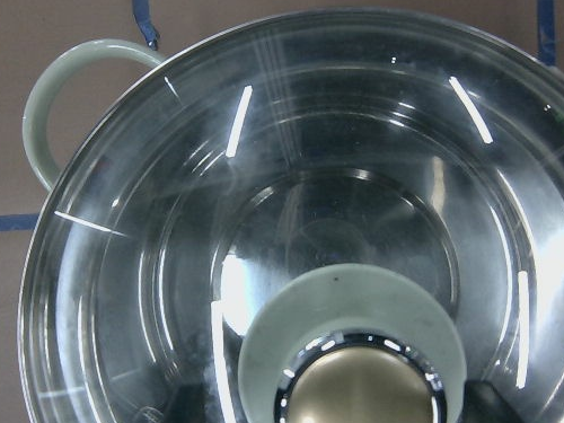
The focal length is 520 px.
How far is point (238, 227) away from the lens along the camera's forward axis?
10.62 inches

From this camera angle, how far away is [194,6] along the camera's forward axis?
31.6 centimetres

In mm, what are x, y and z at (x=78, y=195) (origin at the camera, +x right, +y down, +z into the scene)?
(-76, -6, 197)

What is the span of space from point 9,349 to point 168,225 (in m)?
0.182

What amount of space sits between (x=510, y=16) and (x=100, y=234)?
260 millimetres

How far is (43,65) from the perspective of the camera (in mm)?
325

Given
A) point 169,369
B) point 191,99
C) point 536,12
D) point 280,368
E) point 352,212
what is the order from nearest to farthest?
point 280,368 < point 191,99 < point 169,369 < point 352,212 < point 536,12

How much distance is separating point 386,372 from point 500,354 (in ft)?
0.504

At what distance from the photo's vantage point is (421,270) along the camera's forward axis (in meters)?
0.275

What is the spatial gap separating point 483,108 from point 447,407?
115mm

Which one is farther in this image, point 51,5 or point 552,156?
point 51,5

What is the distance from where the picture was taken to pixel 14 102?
32.8cm

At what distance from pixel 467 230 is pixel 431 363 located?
0.127 metres

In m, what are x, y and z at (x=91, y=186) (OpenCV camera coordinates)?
(-0.072, -0.009, 0.199)

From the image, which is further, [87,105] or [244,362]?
[87,105]

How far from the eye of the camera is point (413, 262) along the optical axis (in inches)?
10.84

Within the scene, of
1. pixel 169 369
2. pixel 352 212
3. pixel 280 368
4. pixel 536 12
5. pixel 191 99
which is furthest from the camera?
pixel 536 12

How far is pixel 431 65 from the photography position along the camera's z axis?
0.195 m

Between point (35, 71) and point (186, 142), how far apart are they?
0.167 metres

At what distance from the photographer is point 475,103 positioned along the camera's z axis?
20.2 centimetres

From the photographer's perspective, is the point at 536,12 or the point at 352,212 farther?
the point at 536,12

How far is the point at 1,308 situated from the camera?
33.9cm

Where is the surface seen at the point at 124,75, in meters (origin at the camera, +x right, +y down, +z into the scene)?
(-0.096, -0.084, 0.322)
